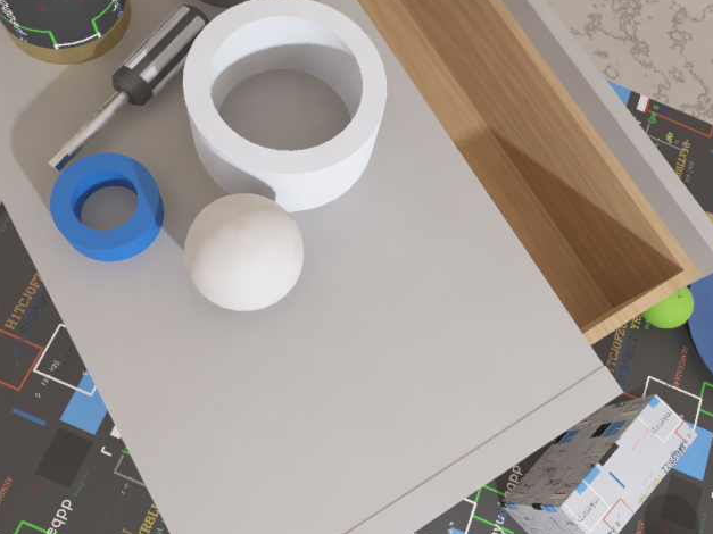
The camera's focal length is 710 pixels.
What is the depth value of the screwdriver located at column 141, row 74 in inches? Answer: 14.7
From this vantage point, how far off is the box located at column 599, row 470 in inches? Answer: 29.2
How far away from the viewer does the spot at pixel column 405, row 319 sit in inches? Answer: 14.6
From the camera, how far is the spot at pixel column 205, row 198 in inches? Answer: 14.9
